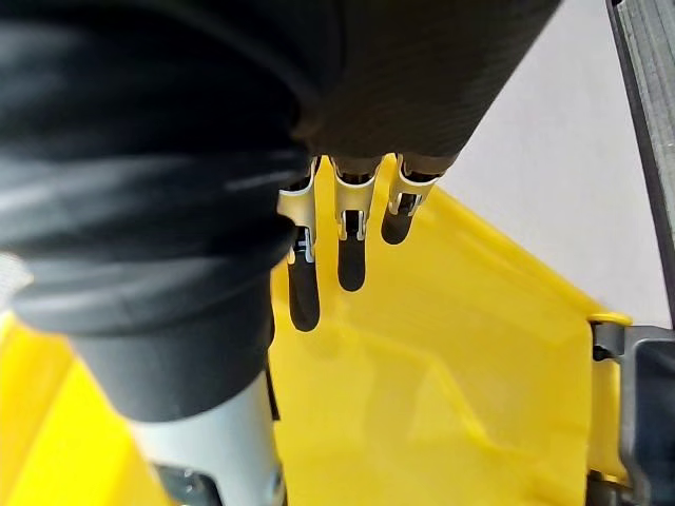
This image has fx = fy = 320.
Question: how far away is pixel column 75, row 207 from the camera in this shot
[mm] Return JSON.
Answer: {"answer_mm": 39}

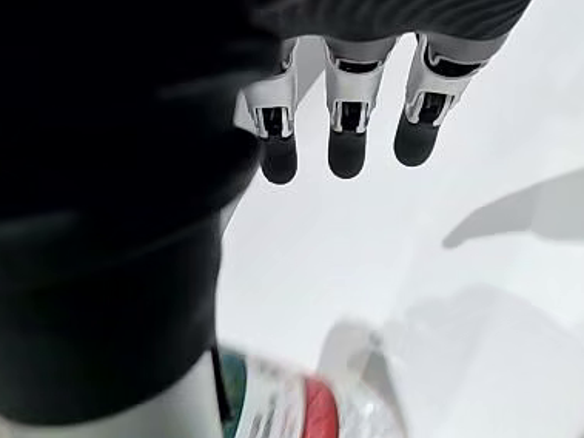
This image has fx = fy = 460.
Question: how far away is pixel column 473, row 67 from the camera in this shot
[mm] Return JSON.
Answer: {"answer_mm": 108}

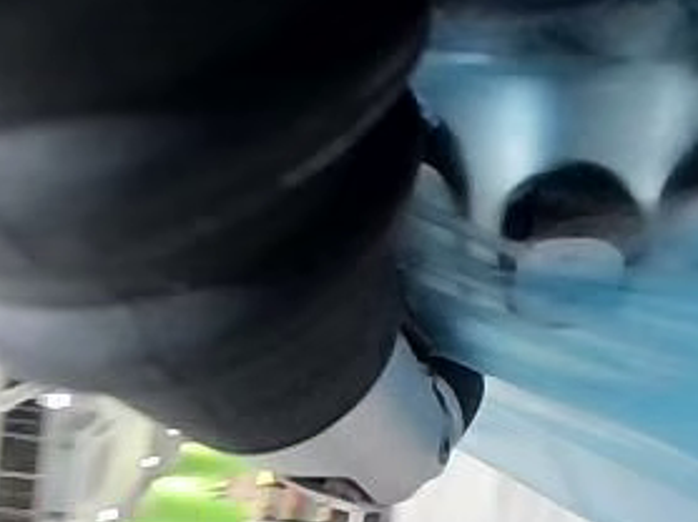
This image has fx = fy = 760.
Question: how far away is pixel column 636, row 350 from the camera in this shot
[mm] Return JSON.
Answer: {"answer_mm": 98}

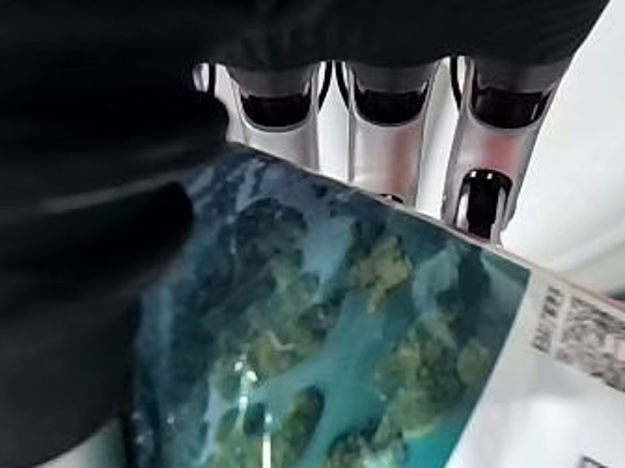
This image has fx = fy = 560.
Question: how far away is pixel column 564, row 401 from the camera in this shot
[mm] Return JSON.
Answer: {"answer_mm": 72}

